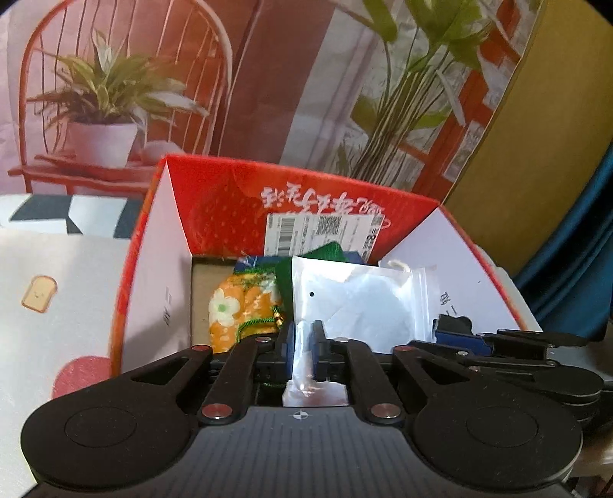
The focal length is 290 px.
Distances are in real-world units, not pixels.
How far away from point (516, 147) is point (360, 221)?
0.48 metres

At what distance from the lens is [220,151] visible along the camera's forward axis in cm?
45.7

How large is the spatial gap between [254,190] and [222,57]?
25.8cm

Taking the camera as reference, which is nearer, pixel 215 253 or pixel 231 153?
pixel 215 253

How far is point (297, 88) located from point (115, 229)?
33.6 centimetres

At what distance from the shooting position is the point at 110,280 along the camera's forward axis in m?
0.25

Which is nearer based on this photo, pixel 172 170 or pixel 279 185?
pixel 172 170

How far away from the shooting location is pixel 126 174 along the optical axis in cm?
43.3

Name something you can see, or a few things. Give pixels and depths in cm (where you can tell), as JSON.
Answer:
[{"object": "orange flowered fabric pouch", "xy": [229, 305]}, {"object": "open red cardboard box", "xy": [226, 203], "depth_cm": 25.6}]

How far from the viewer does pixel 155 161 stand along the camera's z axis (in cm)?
43.6

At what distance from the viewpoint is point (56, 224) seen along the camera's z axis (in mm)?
270

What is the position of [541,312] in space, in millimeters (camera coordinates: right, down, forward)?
(607, 137, 525)

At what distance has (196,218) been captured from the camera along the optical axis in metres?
0.26

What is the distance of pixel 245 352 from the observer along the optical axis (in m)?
0.09

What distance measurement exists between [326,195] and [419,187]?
387 millimetres

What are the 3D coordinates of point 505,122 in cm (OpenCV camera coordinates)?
(43.7, -29.1, 44.8)

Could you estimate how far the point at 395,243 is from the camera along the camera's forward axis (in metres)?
0.35
